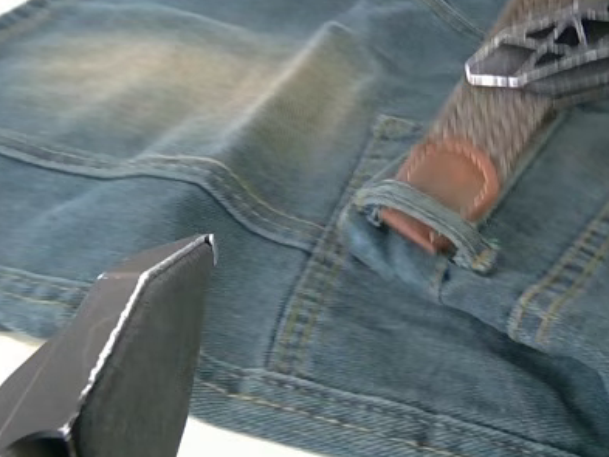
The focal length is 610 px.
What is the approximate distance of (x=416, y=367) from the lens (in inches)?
6.96

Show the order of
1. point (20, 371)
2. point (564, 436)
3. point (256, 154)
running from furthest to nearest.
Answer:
point (256, 154) → point (564, 436) → point (20, 371)

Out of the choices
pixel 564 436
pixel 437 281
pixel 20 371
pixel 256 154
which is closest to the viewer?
pixel 20 371

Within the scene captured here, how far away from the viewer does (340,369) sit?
0.18 meters

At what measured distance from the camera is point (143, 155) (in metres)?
0.25

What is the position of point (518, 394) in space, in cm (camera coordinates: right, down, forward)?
(6.0, 4.7, 16.7)

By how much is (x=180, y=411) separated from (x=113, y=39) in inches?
10.78

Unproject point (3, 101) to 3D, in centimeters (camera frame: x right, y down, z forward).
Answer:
(-13.0, -5.6, 28.0)

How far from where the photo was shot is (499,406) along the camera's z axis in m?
0.16

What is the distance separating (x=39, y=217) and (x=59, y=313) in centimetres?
5.0

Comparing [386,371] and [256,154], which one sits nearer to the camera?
[386,371]

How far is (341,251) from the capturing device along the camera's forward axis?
0.692 ft

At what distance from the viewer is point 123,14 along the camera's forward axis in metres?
0.34

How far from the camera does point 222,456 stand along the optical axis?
16.3 cm

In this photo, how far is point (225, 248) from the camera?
8.30 inches

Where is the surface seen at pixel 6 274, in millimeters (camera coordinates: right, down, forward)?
(-93, 15, 203)

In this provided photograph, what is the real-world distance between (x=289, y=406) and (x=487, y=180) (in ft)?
0.32

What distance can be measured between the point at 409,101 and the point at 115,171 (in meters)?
0.13

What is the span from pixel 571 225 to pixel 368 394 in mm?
97

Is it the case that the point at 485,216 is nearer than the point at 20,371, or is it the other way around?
the point at 20,371

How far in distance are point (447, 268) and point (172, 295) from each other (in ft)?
0.42

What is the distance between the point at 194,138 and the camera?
0.25 metres
